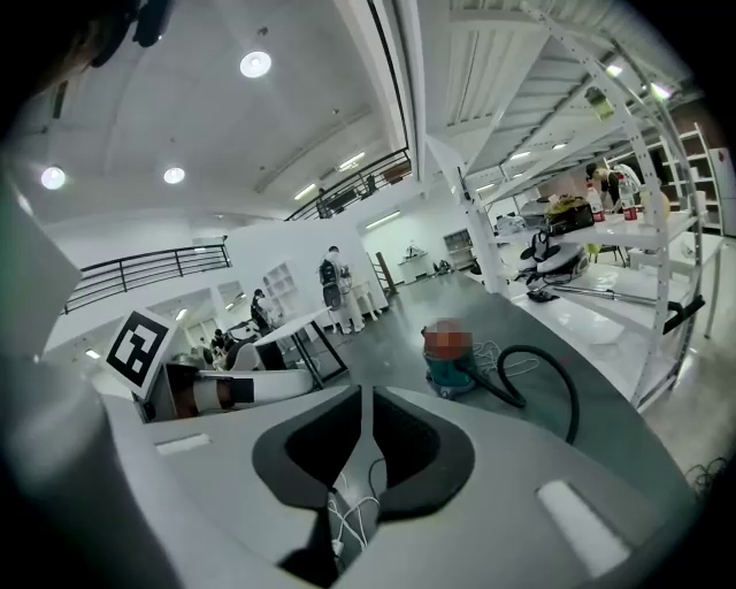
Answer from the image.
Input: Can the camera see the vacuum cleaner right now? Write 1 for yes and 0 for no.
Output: 1
